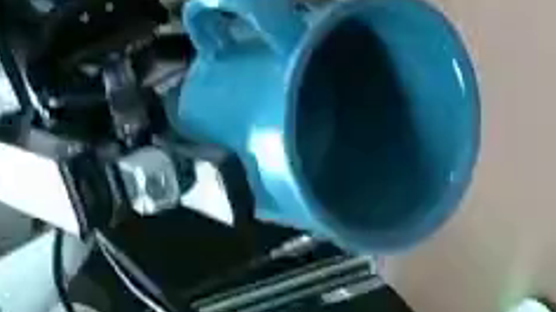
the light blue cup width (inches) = 2.6
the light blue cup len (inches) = 3.9
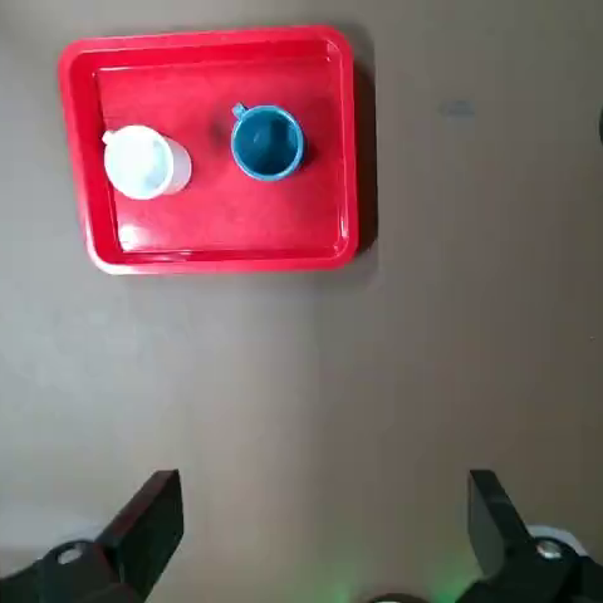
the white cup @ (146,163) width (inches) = 3.5
